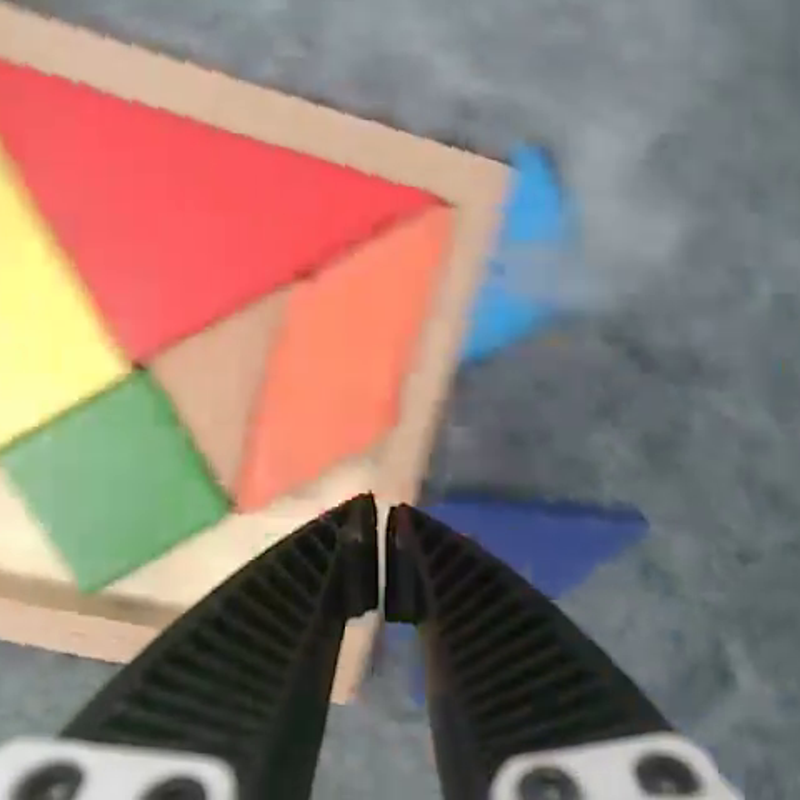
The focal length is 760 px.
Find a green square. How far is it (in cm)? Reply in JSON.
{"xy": [109, 474], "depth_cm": 15.4}
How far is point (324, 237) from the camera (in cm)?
15.3
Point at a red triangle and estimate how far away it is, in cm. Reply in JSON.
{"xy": [175, 210], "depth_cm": 15.0}
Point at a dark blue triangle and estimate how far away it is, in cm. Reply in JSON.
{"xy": [544, 537], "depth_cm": 16.8}
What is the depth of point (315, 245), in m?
0.15
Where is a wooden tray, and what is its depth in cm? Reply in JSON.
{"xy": [467, 252], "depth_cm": 15.6}
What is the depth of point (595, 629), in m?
0.18
